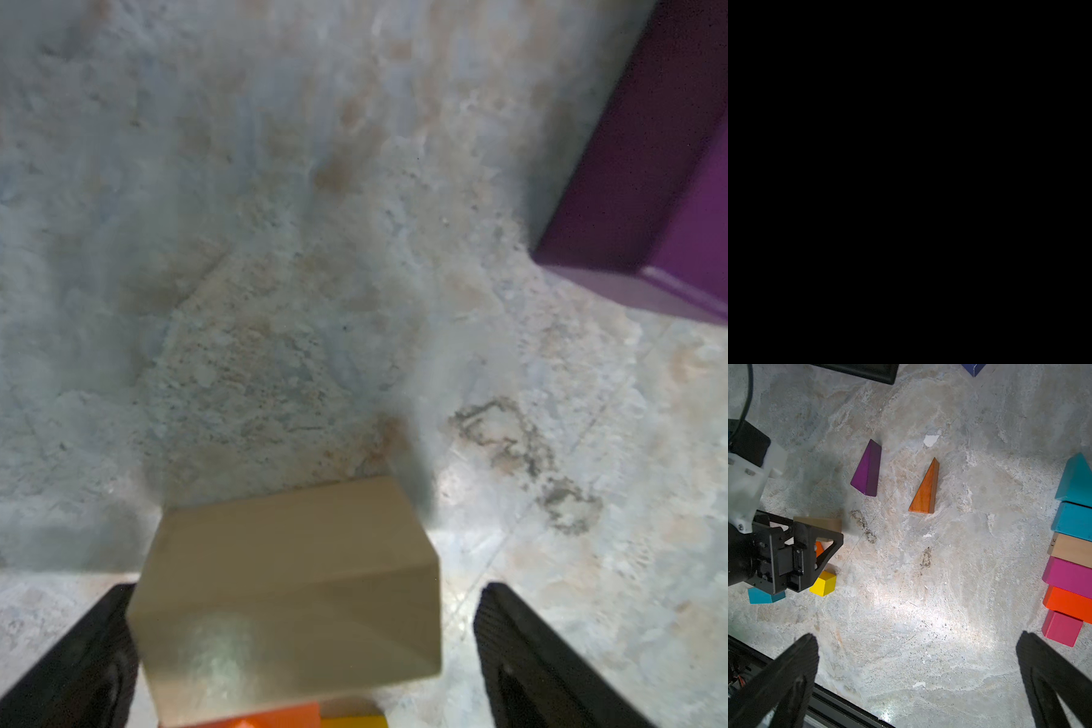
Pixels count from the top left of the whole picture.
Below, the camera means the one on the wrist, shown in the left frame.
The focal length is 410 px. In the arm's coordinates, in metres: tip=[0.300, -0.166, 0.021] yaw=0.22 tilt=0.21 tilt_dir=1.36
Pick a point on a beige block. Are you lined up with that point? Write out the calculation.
Beige block: at (292, 593)
Spot straight below the gripper: (306, 602)
Offset right in the image ≈ -0.004 m
Offset up in the image ≈ 0.017 m
Image right, in the arm's axes = (cos(yaw), sin(yaw)) = (cos(0.22), sin(0.22)) = (0.976, 0.218)
Image up, in the arm's axes = (-sin(yaw), cos(yaw)) = (-0.218, 0.976)
Move = offset right × image right + offset up × image up = -0.004 × (0.976, 0.218) + 0.017 × (-0.218, 0.976) = (-0.008, 0.016) m
Goal = tip + move = (0.300, -0.166) + (-0.008, 0.016) = (0.292, -0.150) m
Distance to move = √((-0.008)² + 0.016²) = 0.018 m
Lined up (within 0.02 m)? 0.018 < 0.02, so yes
